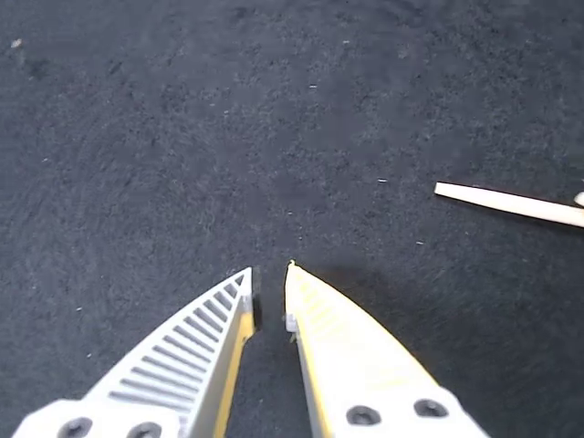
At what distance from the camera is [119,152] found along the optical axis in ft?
0.498

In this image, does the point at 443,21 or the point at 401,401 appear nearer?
the point at 401,401

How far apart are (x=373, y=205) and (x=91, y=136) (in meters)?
0.105

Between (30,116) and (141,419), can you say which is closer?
(141,419)

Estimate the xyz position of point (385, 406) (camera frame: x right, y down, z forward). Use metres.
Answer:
(0.018, 0.034, 0.074)

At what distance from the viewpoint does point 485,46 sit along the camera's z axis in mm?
149

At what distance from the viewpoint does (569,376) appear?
0.133 meters

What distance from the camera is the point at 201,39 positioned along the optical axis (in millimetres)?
155

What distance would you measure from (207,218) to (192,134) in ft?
0.103

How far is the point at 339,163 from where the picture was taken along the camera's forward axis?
5.76 inches

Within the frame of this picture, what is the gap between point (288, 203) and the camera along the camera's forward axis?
0.146 m

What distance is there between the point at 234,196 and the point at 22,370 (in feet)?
0.312

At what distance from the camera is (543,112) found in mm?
144

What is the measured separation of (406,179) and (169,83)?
93 mm

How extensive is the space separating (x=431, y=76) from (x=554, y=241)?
7.0 cm

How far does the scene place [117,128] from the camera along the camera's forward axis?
0.153 meters

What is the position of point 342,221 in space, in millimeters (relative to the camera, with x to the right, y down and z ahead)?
(21, 3, 143)

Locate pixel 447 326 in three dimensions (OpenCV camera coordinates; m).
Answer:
(0.054, 0.037, 0.137)

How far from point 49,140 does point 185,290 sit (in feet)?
0.248

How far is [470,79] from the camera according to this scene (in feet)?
0.484

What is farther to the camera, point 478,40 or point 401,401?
point 478,40
